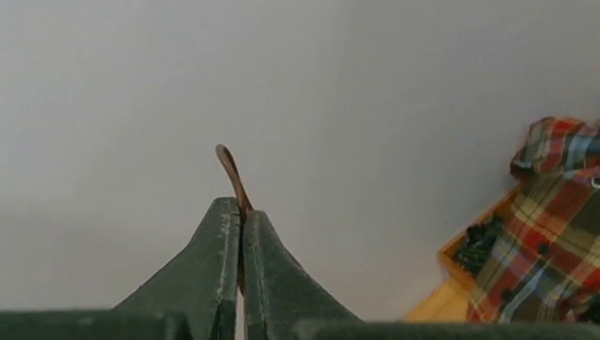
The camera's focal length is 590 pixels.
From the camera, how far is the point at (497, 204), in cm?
78.3
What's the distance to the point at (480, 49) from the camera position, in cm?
71.2
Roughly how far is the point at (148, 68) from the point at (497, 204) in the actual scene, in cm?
47.6
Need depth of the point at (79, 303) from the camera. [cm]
63.7
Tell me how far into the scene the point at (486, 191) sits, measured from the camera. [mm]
787
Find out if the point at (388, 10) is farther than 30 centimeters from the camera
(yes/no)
yes
